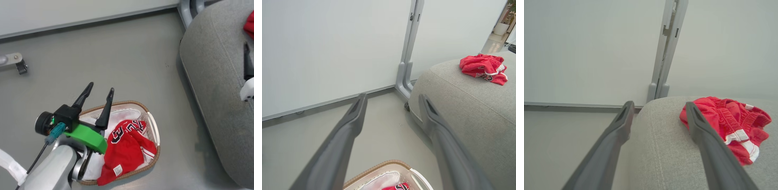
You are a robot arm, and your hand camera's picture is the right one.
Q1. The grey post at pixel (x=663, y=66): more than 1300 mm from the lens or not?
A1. no

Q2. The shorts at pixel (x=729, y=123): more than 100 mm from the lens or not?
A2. yes

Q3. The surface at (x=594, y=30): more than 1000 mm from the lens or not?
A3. no

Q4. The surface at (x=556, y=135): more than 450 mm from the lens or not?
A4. yes

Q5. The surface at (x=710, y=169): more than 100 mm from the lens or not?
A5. no

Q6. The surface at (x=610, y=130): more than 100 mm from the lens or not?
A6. no

